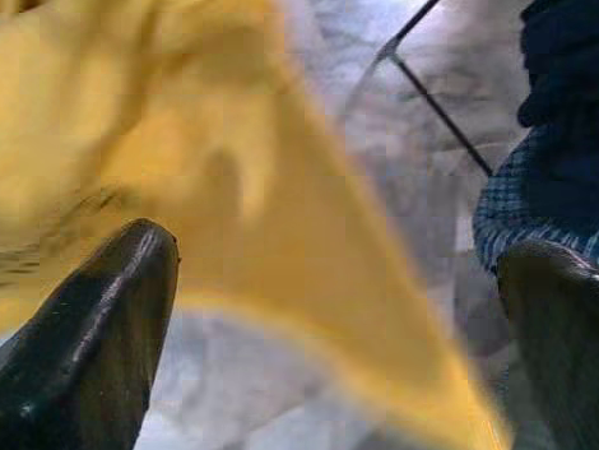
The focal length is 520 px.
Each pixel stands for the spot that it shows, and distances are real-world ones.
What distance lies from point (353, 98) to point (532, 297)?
1.105 m

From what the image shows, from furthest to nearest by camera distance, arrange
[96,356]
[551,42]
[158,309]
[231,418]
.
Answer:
[231,418] → [551,42] → [158,309] → [96,356]

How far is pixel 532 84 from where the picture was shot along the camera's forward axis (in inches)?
25.16

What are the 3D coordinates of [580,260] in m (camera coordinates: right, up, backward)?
(0.047, -0.006, -0.085)

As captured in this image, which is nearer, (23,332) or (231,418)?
(23,332)

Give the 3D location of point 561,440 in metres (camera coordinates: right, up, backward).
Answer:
(0.042, -0.034, -0.081)

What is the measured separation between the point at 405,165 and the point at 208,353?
0.587 m

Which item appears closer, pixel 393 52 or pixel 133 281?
pixel 133 281

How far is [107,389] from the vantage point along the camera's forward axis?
68 mm

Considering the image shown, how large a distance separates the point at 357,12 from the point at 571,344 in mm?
1293

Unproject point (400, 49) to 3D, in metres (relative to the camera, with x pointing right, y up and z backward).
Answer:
(0.247, 0.429, -1.262)

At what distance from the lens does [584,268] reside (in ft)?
0.269

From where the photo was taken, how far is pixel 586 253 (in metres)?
0.529

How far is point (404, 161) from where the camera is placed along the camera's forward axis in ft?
3.759

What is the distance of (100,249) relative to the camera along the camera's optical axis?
0.284 ft

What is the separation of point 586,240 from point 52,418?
1.887 ft

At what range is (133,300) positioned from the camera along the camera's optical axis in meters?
0.078

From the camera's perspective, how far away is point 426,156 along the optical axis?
1175mm

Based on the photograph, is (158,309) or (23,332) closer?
(23,332)

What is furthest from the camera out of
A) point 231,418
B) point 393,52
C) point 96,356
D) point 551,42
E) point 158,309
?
point 393,52

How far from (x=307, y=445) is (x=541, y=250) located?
0.881 meters

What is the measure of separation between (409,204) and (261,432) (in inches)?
21.66

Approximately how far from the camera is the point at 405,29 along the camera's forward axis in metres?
1.157
